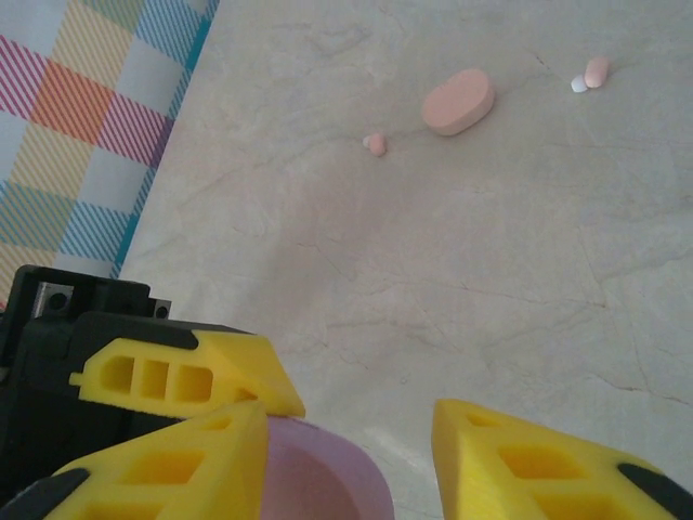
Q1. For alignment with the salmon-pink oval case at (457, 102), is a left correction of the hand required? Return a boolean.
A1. false

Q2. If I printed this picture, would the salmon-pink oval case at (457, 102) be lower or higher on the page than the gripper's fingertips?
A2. higher

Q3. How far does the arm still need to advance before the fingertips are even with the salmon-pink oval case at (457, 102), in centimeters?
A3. ~30.5 centimeters

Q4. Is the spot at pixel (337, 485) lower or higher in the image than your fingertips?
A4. lower

